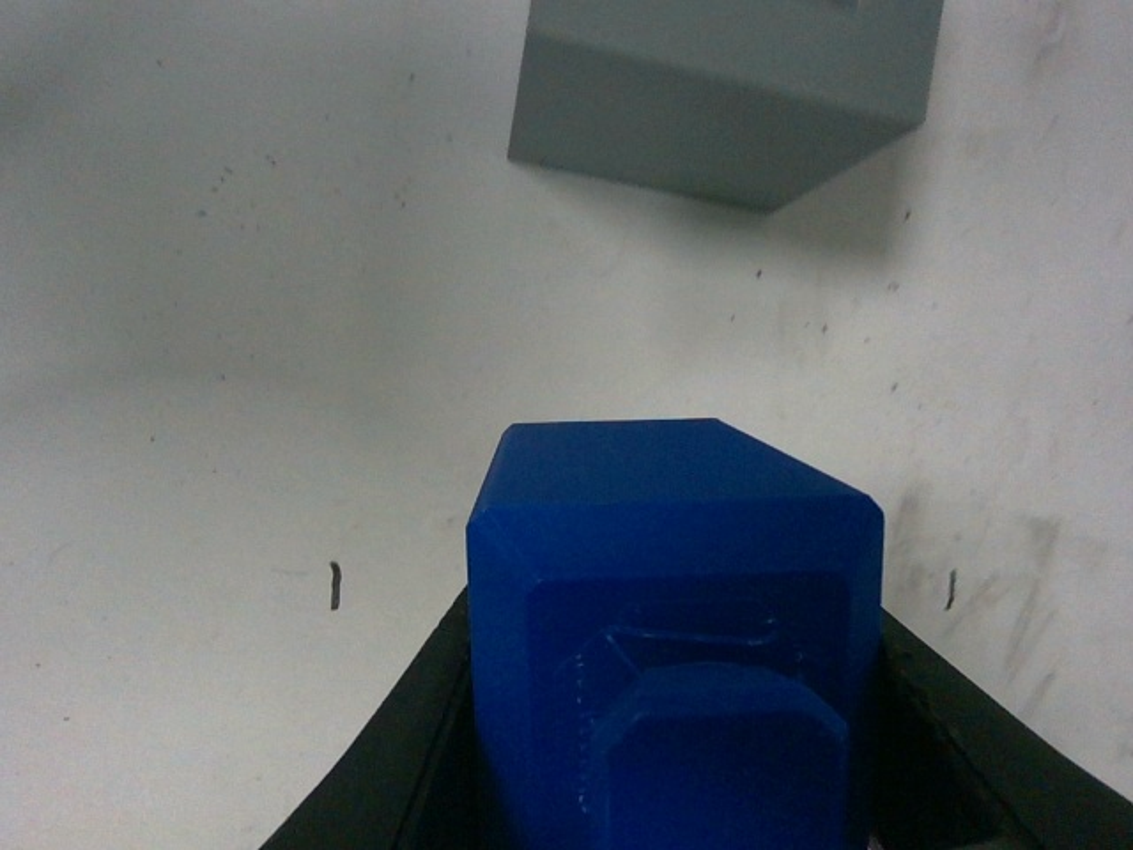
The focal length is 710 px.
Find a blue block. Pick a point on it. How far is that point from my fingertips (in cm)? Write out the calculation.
Where the fingertips would meet: pixel (622, 591), depth: about 10.0 cm
Blue block: pixel (675, 579), depth: about 7.0 cm
Ahead = object depth - fingertip depth = 7.0 - 10.0 = -3.0 cm
Right of the fingertips: about 0.3 cm
Down from the fingertips: about -0.8 cm
Straight-line distance = sqrt(ahead^2 + right^2 + down^2) = sqrt((-3.0)^2 + 0.3^2 + (-0.8)^2) = 3.1 cm
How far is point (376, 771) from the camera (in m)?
0.06
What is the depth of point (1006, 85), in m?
0.24
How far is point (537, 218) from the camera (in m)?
0.22
